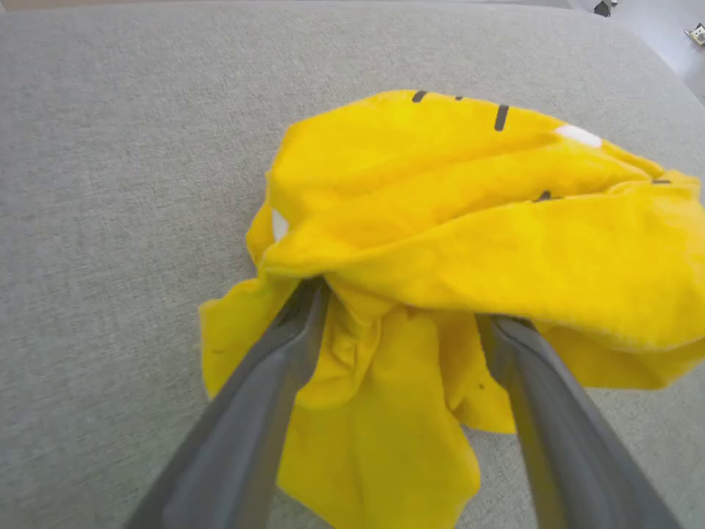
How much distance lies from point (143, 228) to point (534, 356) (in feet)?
0.472

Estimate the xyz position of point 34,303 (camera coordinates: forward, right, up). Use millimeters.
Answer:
(127, -107, -13)

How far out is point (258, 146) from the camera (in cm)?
17.4

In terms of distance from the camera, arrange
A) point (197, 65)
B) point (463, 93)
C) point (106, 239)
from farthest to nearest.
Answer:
point (463, 93) → point (197, 65) → point (106, 239)

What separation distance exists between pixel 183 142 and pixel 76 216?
5.2cm

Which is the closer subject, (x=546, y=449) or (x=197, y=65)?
(x=546, y=449)

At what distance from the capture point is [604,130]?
0.888ft

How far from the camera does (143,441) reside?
0.399 ft

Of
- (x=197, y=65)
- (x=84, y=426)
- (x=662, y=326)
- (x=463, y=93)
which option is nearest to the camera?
(x=662, y=326)

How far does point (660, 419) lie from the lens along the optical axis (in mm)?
184

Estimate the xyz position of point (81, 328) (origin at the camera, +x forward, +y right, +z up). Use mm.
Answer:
(128, -92, -22)

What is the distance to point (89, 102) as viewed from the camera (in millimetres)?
162

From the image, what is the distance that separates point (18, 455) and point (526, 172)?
17.9 cm

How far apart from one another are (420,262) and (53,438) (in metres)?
0.125

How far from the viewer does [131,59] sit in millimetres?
178

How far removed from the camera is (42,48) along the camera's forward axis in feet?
0.555

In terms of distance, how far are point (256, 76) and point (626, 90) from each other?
0.358 meters

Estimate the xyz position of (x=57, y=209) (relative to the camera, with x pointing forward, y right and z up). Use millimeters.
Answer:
(141, -111, 21)

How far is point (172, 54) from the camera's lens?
0.186 meters

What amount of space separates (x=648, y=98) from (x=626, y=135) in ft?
0.349

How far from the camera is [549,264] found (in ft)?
0.295

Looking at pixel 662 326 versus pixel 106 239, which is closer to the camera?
pixel 662 326

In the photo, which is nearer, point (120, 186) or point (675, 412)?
point (120, 186)
